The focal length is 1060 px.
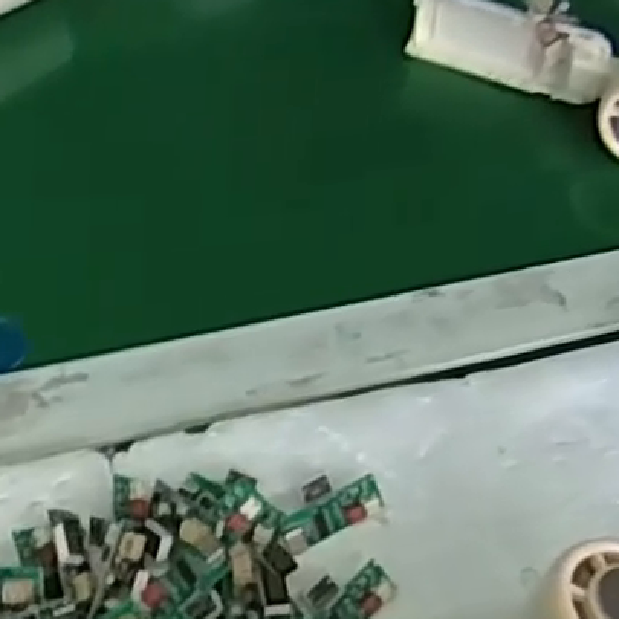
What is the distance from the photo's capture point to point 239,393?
444 mm

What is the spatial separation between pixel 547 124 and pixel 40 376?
298 mm

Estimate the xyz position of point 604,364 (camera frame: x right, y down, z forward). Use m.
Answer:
(0.124, 0.023, 0.449)

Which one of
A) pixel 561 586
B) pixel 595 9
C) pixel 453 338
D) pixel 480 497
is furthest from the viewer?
pixel 595 9

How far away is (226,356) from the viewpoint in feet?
1.483

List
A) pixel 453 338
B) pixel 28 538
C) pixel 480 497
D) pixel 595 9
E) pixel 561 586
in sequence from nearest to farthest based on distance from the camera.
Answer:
pixel 561 586, pixel 28 538, pixel 480 497, pixel 453 338, pixel 595 9

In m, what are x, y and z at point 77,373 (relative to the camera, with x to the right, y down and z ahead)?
(-0.095, 0.026, 0.438)

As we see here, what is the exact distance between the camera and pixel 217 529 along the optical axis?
366 mm

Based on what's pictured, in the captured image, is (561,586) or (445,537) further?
(445,537)

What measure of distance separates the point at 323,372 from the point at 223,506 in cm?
8.9

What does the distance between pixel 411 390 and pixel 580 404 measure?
0.225 feet

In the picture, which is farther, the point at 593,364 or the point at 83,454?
the point at 593,364

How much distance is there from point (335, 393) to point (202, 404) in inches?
2.16

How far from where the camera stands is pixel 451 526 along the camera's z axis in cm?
40.4

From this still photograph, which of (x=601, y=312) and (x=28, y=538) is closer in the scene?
(x=28, y=538)

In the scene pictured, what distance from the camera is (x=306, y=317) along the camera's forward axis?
0.464 metres

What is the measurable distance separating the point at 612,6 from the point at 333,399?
1.407 ft

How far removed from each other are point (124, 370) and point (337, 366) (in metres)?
0.088

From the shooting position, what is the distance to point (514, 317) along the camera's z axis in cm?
46.7

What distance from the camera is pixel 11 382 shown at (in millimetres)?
430

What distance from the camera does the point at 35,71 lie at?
1.925ft

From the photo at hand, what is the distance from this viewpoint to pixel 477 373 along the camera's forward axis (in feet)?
1.451

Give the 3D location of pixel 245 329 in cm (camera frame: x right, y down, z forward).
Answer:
(-2.8, 0.8, 46.0)
